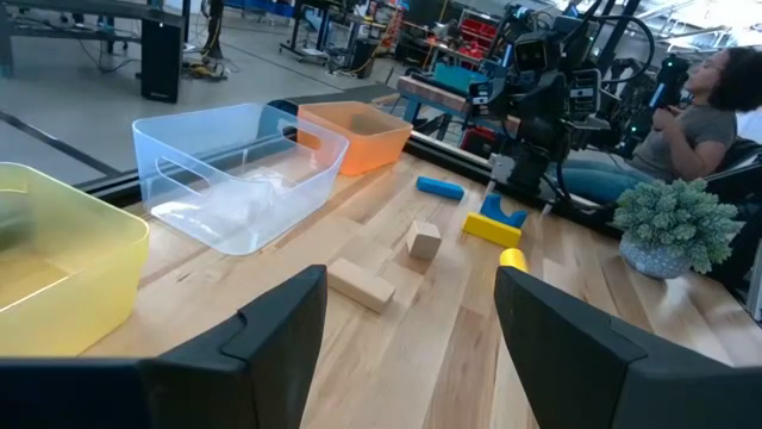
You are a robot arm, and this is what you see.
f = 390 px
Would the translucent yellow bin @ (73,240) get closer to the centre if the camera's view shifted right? No
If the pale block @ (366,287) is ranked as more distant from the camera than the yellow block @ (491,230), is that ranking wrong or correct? Wrong
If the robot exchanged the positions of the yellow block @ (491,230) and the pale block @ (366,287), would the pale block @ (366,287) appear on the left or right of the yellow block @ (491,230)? Right
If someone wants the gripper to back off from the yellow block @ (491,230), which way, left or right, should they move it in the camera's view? Left
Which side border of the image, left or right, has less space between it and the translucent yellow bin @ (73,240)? Left
